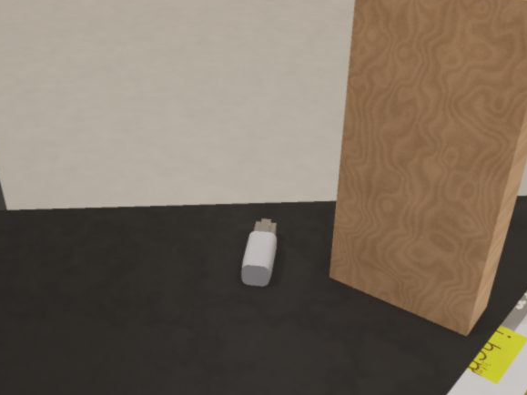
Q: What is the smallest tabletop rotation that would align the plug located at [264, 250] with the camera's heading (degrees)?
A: Roughly 7 degrees.
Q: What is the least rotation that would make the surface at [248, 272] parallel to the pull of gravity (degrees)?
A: Roughly 0 degrees.
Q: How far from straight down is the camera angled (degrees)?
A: Roughly 59 degrees.
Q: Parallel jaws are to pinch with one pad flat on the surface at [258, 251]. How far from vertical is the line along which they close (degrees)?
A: Roughly 0 degrees.
